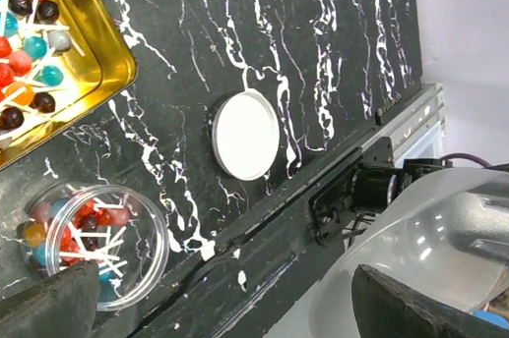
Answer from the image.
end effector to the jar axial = 11.3 cm.
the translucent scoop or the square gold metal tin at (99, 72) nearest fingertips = The translucent scoop.
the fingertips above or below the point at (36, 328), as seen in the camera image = Above.
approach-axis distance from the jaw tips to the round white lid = 25.1 cm.
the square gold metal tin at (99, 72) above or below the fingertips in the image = Above.
